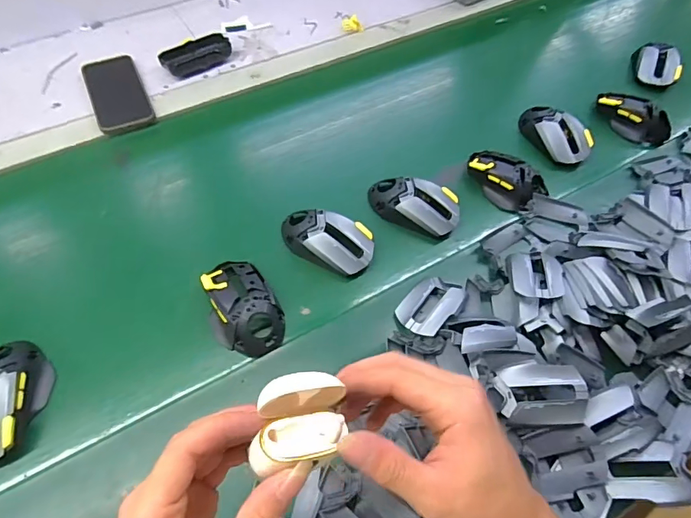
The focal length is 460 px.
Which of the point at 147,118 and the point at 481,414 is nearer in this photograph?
the point at 481,414

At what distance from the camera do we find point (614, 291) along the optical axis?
0.489m

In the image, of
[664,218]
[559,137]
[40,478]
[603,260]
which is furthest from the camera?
[559,137]

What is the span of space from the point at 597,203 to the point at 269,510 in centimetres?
58.5

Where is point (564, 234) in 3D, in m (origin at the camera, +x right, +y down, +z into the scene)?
(0.276, -0.031, 0.577)

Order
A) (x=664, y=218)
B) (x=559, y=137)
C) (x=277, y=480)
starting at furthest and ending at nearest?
(x=559, y=137) → (x=664, y=218) → (x=277, y=480)

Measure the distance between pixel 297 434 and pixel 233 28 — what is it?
0.754m

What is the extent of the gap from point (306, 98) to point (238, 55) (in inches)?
5.77

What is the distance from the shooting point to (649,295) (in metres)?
0.483

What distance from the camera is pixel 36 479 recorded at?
418 mm

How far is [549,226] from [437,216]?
0.149 meters

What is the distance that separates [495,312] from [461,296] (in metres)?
0.049

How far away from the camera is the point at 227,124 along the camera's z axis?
26.66 inches

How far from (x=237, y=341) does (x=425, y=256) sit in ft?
0.853

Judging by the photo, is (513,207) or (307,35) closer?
(513,207)

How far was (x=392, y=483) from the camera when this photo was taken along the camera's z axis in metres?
0.234

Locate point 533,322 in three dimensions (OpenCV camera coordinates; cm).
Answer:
(20.2, 6.9, 49.2)

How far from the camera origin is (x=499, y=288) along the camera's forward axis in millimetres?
520

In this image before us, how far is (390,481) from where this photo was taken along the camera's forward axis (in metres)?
0.234

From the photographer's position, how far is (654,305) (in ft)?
1.566

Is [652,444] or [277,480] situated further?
[652,444]

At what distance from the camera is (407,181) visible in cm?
58.4

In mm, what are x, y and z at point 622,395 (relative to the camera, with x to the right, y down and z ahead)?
(270, 133, 446)
